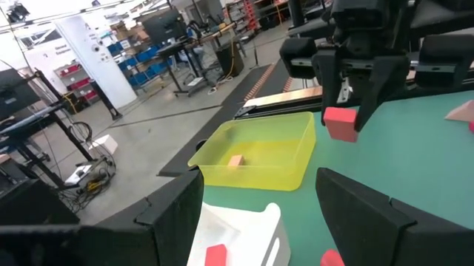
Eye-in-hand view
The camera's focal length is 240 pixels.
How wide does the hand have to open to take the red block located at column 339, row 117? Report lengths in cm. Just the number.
2.7
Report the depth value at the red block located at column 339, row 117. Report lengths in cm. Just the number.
24.2
